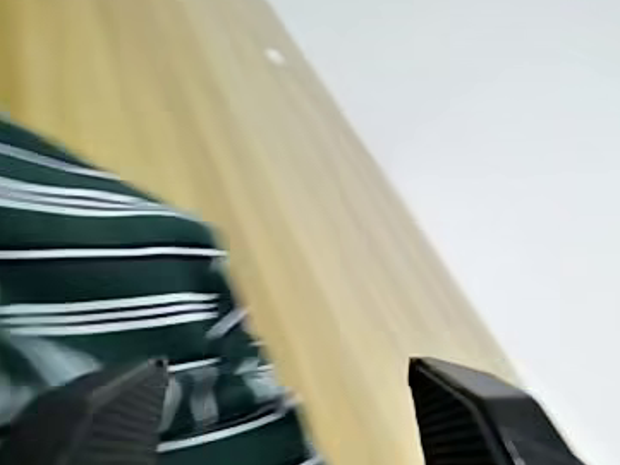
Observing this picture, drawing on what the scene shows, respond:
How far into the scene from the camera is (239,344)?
0.239 meters

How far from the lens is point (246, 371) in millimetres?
229

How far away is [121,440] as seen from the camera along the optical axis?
0.072m

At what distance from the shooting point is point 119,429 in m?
0.072

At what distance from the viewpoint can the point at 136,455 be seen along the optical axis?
79 mm

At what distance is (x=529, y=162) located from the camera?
69.9cm

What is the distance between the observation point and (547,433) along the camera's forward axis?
6.8 cm

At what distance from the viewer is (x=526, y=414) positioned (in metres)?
0.071
